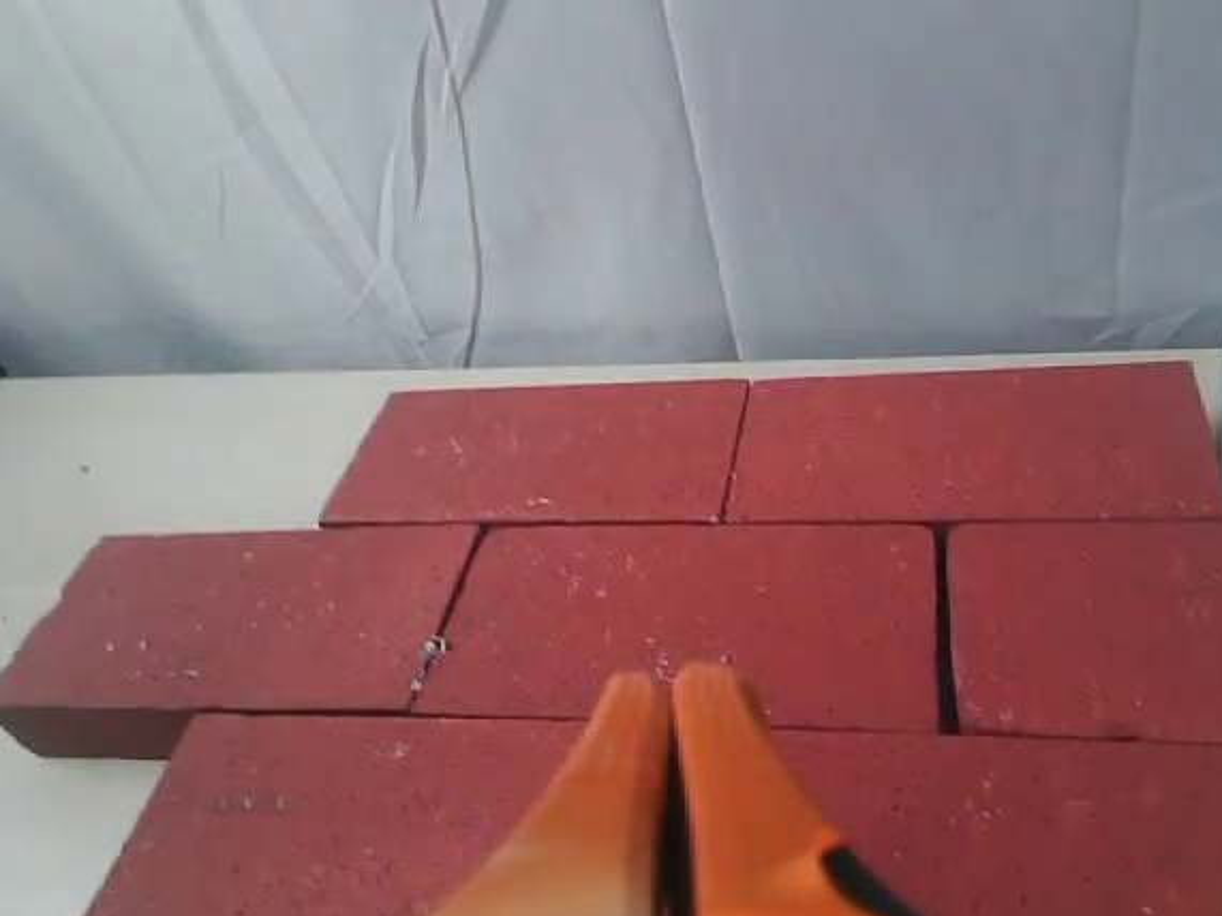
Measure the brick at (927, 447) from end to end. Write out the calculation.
True span ≈ 23.4 cm
Endpoints: (739, 453), (1212, 439)
Span in pixels = sqrt((1212 - 739)^2 + (453 - 439)^2) = 473 px
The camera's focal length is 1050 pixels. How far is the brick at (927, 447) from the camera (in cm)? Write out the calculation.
Depth = focal length * true span / span in pixels = 1050 * 23.4 / 473 = 51.9 cm
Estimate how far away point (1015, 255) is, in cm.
65.2
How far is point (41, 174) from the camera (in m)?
0.80
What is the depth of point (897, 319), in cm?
70.3
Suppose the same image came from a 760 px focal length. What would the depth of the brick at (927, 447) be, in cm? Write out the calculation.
Depth = focal length * true span / span in pixels = 760 * 23.4 / 473 = 37.6 cm
